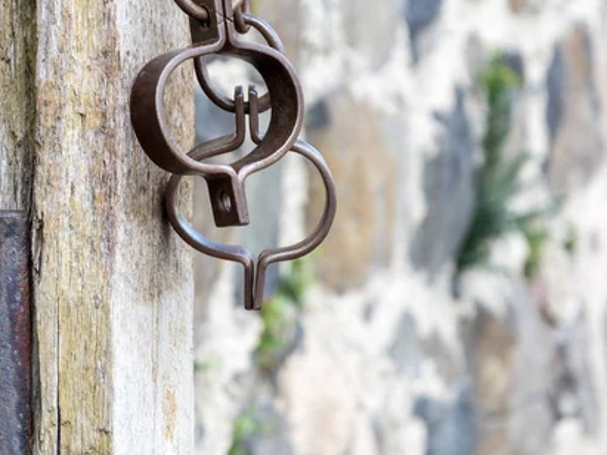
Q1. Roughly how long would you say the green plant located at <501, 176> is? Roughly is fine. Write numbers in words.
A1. thirty-five centimetres

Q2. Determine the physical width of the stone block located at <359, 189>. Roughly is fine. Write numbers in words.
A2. twelve centimetres

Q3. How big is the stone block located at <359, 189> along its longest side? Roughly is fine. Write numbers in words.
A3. twenty-six centimetres

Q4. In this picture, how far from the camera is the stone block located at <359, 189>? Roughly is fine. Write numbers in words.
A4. two hundred twenty-one centimetres

